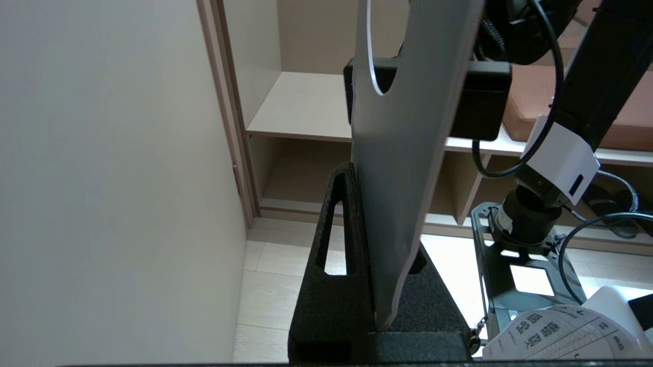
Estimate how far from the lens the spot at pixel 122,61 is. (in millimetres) 445
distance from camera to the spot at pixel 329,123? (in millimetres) 1138
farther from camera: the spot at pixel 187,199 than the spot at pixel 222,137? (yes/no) no
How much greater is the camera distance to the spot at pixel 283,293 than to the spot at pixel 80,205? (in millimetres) 729
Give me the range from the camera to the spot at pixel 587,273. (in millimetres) 1103
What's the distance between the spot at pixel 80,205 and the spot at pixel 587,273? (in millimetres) 1394
